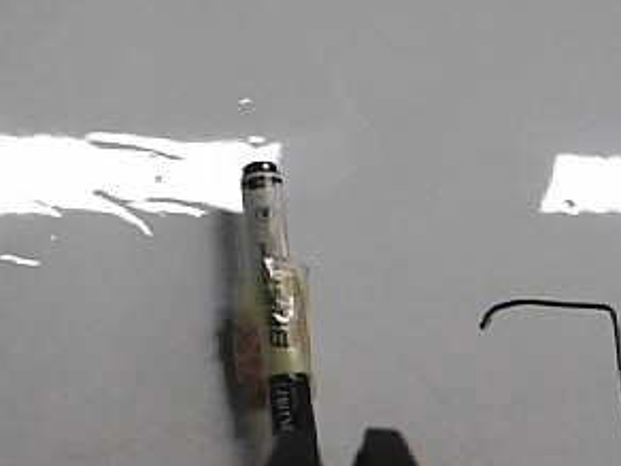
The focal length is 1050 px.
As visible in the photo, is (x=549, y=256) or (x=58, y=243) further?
(x=549, y=256)

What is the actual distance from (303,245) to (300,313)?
0.220 feet

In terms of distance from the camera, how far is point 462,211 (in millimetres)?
447

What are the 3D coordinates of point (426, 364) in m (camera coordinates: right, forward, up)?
(0.045, 0.408, -0.051)

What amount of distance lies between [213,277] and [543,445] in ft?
0.490

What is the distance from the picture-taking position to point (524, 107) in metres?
0.490

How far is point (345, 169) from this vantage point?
42.7 centimetres

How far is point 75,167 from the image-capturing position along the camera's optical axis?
0.372 meters

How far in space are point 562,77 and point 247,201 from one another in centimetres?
22.6

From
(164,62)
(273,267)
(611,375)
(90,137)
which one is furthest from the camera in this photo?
(611,375)

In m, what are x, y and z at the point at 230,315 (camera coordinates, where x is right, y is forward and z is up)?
(-0.029, 0.378, -0.030)

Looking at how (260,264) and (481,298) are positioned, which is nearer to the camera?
(260,264)

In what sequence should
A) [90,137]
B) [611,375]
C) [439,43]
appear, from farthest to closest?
[439,43]
[611,375]
[90,137]

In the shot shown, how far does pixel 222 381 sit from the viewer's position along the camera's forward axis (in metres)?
0.367

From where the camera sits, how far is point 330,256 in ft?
1.337

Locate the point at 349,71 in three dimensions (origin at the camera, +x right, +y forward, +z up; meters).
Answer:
(0.017, 0.449, 0.070)

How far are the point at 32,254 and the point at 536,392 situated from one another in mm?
207

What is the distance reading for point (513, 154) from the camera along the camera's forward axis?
0.475m

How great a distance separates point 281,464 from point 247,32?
34.7cm

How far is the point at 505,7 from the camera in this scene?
1.677ft

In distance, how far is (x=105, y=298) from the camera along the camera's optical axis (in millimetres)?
359

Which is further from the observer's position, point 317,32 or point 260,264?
point 317,32

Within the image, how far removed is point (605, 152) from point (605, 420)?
0.136 m
